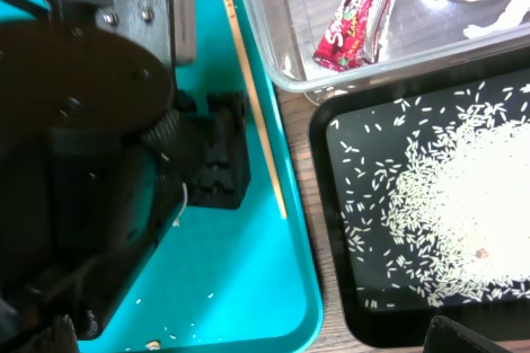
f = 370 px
Must the jaws be moved left so they line up with the black tray at (511, 319)? Format: JSON
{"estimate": false}
Find: distance between gripper tips and the teal tray at (235, 255). Give it in cm. Roughly is fine. Format: JSON
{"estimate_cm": 23}
how far till the fingertips are even with the black tray at (511, 319)
Give it in cm. Roughly is fine. Format: JSON
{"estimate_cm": 14}
tcp to the chopstick along the approach axis, how far
Give it in cm. Roughly is fine. Format: JSON
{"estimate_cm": 23}
Across and up/down, how far is the chopstick from where the TCP is pointing in cm? Roughly is fine. Format: JSON Use signs: + is left and down.
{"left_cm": 0, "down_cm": -2}
